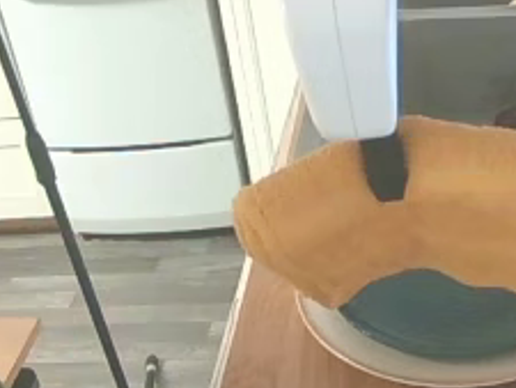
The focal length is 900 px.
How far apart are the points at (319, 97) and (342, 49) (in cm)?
2.5
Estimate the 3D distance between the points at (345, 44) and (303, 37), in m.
0.018
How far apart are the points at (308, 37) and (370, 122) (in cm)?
4.8
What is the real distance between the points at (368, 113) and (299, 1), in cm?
5.8
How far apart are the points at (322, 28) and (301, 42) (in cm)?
1.1
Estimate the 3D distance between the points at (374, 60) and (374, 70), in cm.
0.4
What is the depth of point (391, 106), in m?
0.400
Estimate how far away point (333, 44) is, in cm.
38.7
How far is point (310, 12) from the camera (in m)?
0.384
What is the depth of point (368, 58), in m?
0.389
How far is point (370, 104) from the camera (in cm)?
39.9
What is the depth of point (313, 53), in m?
0.390
